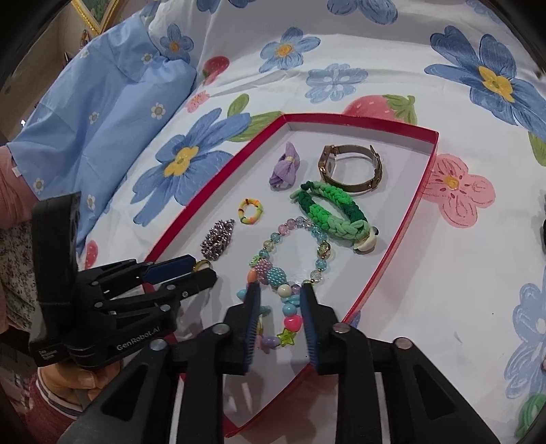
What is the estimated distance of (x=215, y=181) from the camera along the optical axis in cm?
24.8

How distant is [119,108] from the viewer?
16.76 inches

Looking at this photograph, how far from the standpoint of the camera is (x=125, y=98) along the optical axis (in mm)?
436

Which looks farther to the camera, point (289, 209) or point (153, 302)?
point (289, 209)

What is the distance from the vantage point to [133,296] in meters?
0.121

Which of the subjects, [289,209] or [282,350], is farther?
[289,209]

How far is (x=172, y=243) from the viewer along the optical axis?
0.235m

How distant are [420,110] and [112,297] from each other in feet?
1.263

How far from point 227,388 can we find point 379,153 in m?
0.250

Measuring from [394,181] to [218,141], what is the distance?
27.7 cm

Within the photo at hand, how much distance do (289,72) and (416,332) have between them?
0.436 m

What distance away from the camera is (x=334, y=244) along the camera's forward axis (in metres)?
0.156

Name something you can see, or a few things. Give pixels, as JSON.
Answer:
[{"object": "beaded bracelet", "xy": [290, 269]}]

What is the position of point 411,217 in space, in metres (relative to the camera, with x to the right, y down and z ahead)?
(0.097, -0.013, 0.130)

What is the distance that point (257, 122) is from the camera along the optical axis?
305mm

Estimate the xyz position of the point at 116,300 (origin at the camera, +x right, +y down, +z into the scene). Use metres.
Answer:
(-0.115, 0.047, 0.113)

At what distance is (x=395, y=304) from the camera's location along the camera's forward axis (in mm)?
115

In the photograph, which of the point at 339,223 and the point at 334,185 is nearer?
the point at 339,223
